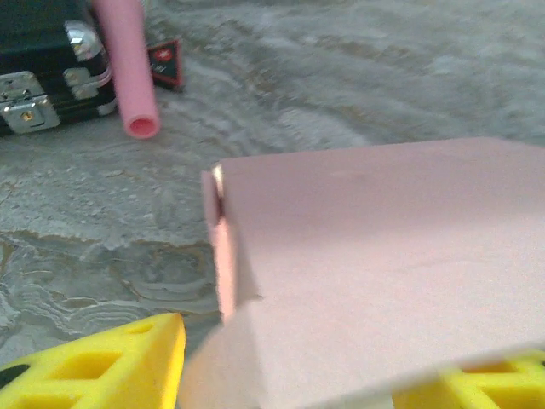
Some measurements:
the point at (141, 173) depth ... 221 mm.
z offset the point at (415, 16) from the point at (126, 239) ... 185 mm.
camera-to-point at (416, 388) distance ... 71 mm.
the point at (126, 237) z-depth ... 196 mm.
range to the point at (203, 240) ... 201 mm.
the point at (507, 124) depth from viewpoint ... 297 mm.
